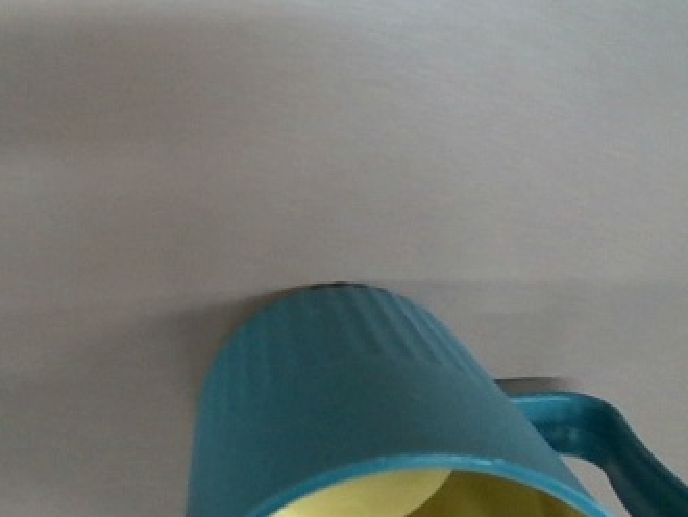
Prompt: Let me know the depth of pixel (470, 370).
Response: 172 mm

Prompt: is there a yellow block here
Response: no

Prompt: What's the distance from my viewpoint to the cup at (403, 490)? Not visible? Then just say N/A.
Response: 223 mm

